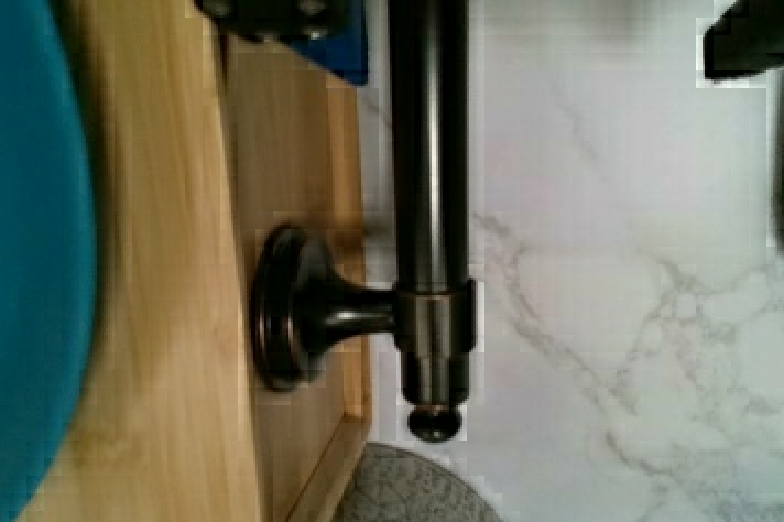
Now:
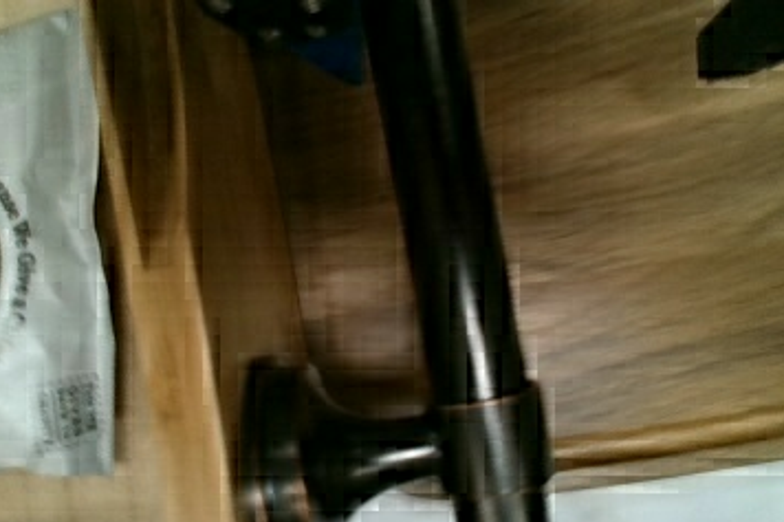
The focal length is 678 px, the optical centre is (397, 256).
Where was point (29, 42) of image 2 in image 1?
out of view
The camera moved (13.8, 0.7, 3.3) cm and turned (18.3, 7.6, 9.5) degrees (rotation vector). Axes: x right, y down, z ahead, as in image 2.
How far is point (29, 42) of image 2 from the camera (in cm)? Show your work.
Match in image 1: out of view, so can't triangulate
Estimated depth ≈ 21.8 cm
